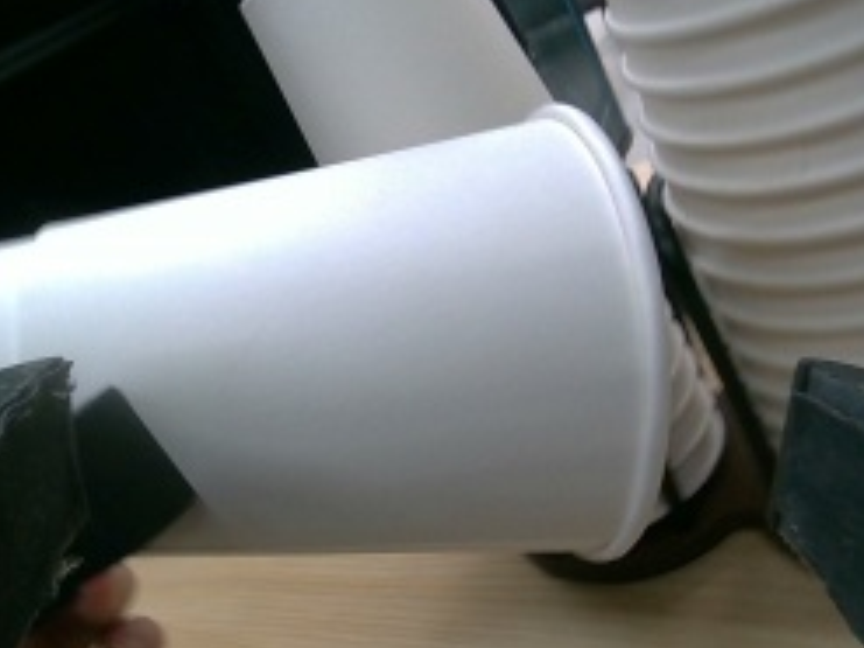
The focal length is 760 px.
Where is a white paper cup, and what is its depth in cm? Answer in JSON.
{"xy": [393, 383], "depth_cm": 12.2}
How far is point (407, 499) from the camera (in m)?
0.13
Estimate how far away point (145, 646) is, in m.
0.23
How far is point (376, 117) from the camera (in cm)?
22.4
